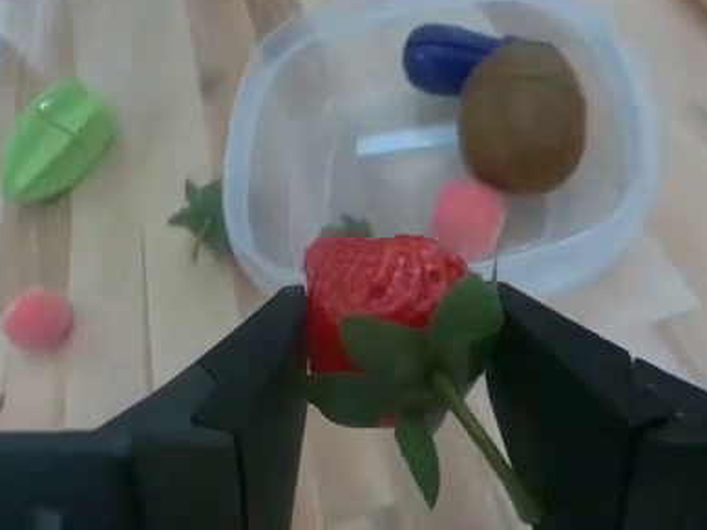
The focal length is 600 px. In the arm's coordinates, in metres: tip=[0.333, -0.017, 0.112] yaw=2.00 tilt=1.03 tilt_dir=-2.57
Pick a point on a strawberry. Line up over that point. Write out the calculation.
Strawberry: at (382, 276)
Spot straight below the gripper: (396, 306)
Offset right in the image: about 0.000 m
Offset up in the image: about -0.004 m
Image right, in the arm's axes = (cos(yaw), sin(yaw)) = (cos(2.00), sin(2.00)) = (-0.416, 0.909)
Image up, in the arm's axes = (-sin(yaw), cos(yaw)) = (-0.909, -0.416)
Move = offset right * image right + offset up * image up = 0.000 * (-0.416, 0.909) + (-0.004) * (-0.909, -0.416) = (0.004, 0.002) m
Target = tip + move = (0.333, -0.017) + (0.004, 0.002) = (0.337, -0.015) m
Length of the move = sqrt(0.004^2 + 0.002^2) = 0.004 m
Lined up to begin with (within 0.02 m)? 0.004 < 0.02, so yes
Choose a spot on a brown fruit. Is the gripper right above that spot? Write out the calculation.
Brown fruit: at (521, 116)
Spot straight below the gripper: (396, 306)
Offset right in the image: about 0.043 m
Offset up in the image: about 0.116 m
Image right, in the arm's axes = (cos(yaw), sin(yaw)) = (cos(2.00), sin(2.00)) = (-0.416, 0.909)
Image up, in the arm's axes = (-sin(yaw), cos(yaw)) = (-0.909, -0.416)
Move = offset right * image right + offset up * image up = 0.043 * (-0.416, 0.909) + 0.116 * (-0.909, -0.416) = (-0.123, -0.009) m
Target = tip + move = (0.333, -0.017) + (-0.123, -0.009) = (0.210, -0.026) m
Length of the move = sqrt((-0.123)^2 + (-0.009)^2) = 0.123 m
Lined up (within 0.02 m)? 0.123 >= 0.02, so no
